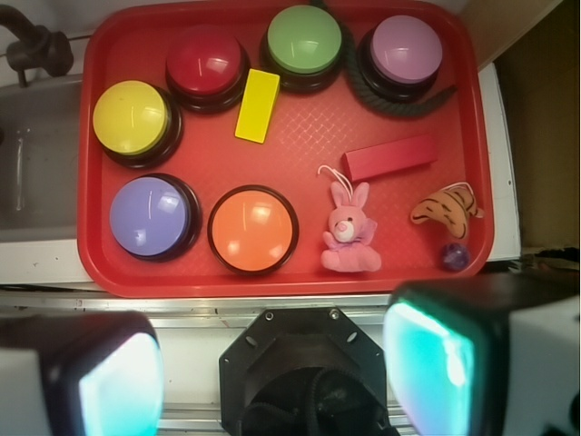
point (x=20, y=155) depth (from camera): 0.302 m
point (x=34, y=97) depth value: 0.306 m
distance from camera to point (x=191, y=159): 0.300 m
